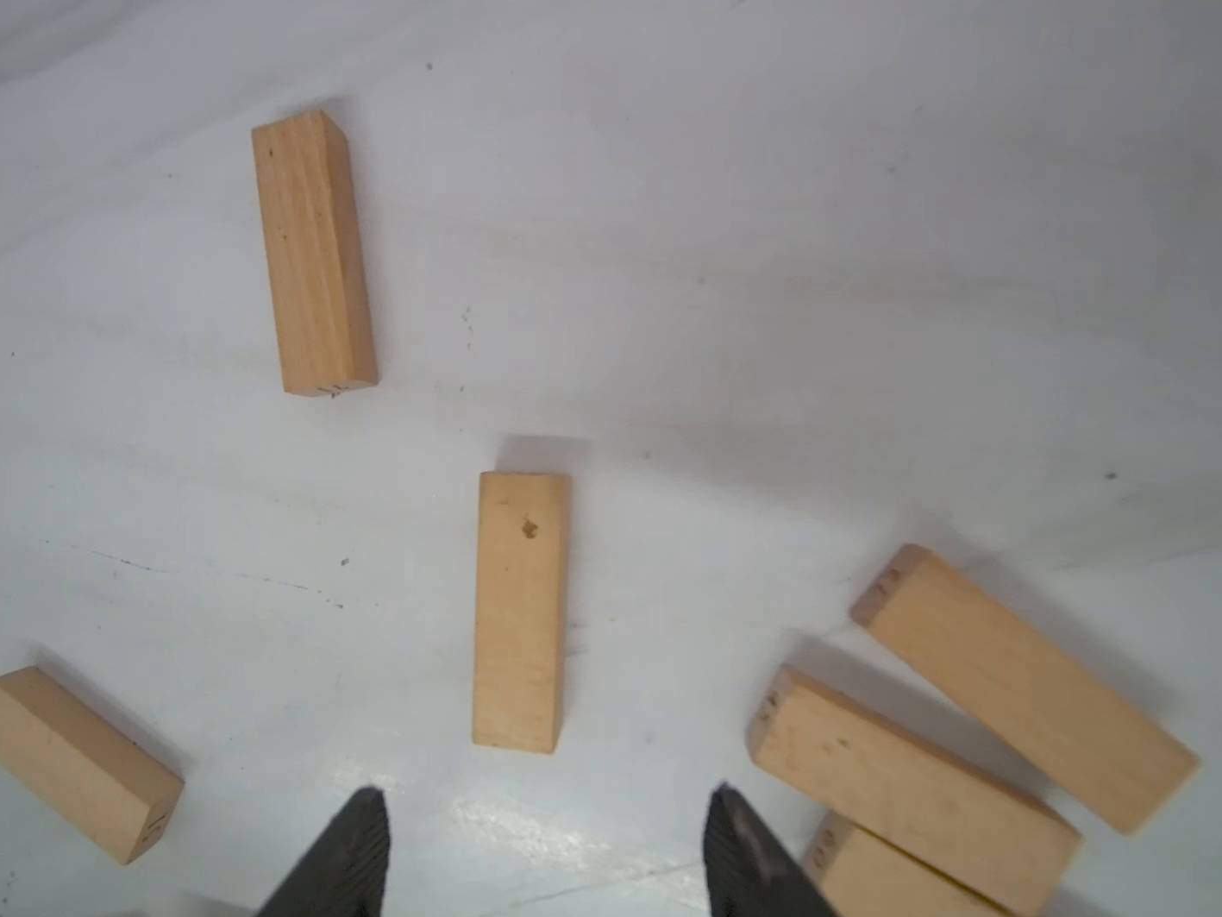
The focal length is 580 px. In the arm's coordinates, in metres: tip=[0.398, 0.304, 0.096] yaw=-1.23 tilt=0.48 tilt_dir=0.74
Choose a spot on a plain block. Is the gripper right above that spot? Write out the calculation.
Plain block: pixel (520, 501)
Going straight down, the gripper lands at: (591, 658)
Gap right in the image: about -0.018 m
Gap up in the image: about 0.046 m
Image right, in the arm's axes = (cos(yaw), sin(yaw)) = (cos(-1.23), sin(-1.23)) = (0.334, -0.942)
Image up, in the arm's axes = (-sin(yaw), cos(yaw)) = (0.942, 0.334)
Move = gap right * image right + gap up * image up = -0.018 * (0.334, -0.942) + 0.046 * (0.942, 0.334) = (0.037, 0.032) m
Target = tip + move = (0.398, 0.304) + (0.037, 0.032) = (0.435, 0.336) m
Distance to move = sqrt(0.037^2 + 0.032^2) = 0.049 m
Lined up (within 0.02 m)? 0.049 >= 0.02, so no
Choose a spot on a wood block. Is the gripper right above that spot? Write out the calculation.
Wood block: pixel (968, 644)
Going straight down, the gripper lands at: (591, 658)
Gap right in the image: about 0.097 m
Gap up in the image: about 0.012 m
Image right, in the arm's axes = (cos(yaw), sin(yaw)) = (cos(-1.23), sin(-1.23)) = (0.334, -0.942)
Image up, in the arm's axes = (-sin(yaw), cos(yaw)) = (0.942, 0.334)
Move = gap right * image right + gap up * image up = 0.097 * (0.334, -0.942) + 0.012 * (0.942, 0.334) = (0.044, -0.087) m
Target = tip + move = (0.398, 0.304) + (0.044, -0.087) = (0.442, 0.217) m
Distance to move = sqrt(0.044^2 + (-0.087)^2) = 0.097 m
Lined up (within 0.02 m)? 0.097 >= 0.02, so no
